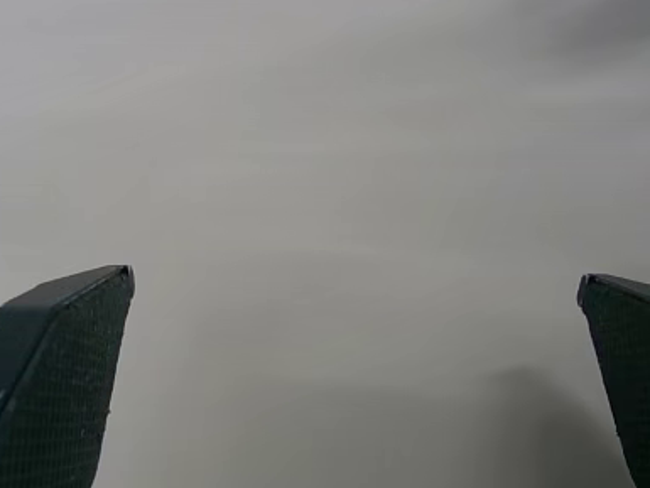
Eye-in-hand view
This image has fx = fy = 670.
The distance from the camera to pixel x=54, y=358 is 7.0 cm.
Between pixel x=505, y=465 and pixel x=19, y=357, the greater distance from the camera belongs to pixel x=505, y=465.
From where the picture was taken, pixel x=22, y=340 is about 6.8 cm away.
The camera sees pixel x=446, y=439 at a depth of 10.8 cm.
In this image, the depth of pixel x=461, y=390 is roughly 11.4 cm.
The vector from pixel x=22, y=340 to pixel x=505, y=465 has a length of 7.1 cm.
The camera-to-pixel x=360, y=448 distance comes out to 11.0 cm.
